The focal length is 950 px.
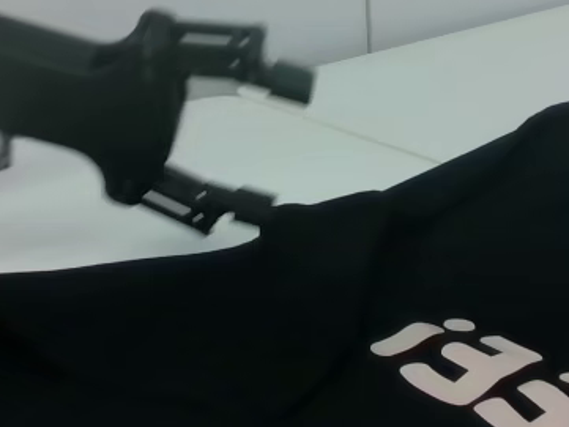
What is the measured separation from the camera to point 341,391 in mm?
382

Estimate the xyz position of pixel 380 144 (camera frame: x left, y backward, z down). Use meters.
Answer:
(-0.068, -0.675, -0.049)

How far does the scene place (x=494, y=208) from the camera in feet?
1.784

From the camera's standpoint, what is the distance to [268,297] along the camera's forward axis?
18.04 inches

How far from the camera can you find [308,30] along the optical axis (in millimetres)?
920

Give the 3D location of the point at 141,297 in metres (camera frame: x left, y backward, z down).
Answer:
(0.069, -0.459, 0.040)

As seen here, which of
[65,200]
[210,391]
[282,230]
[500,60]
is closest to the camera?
[210,391]

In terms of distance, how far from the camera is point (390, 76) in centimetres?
85.8

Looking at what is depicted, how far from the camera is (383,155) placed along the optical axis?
65.3cm

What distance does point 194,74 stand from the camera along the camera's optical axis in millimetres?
442

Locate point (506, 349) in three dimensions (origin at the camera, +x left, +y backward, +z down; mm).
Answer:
(-93, -404, 57)

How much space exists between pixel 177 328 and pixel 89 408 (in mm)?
64

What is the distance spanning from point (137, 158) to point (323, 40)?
0.516m

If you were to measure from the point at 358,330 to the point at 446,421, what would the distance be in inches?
3.05

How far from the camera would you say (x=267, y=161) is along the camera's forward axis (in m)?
0.663

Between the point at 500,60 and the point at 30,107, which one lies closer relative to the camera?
the point at 30,107

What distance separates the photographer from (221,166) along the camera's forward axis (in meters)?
0.660

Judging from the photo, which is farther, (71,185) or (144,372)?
(71,185)

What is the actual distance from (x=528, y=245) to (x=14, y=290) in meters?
0.258

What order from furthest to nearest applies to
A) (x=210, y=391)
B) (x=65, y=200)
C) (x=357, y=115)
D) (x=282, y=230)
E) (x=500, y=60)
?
(x=500, y=60) → (x=357, y=115) → (x=65, y=200) → (x=282, y=230) → (x=210, y=391)

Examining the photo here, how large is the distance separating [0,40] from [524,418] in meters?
0.274

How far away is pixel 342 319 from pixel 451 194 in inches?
6.27

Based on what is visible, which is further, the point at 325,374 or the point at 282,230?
the point at 282,230
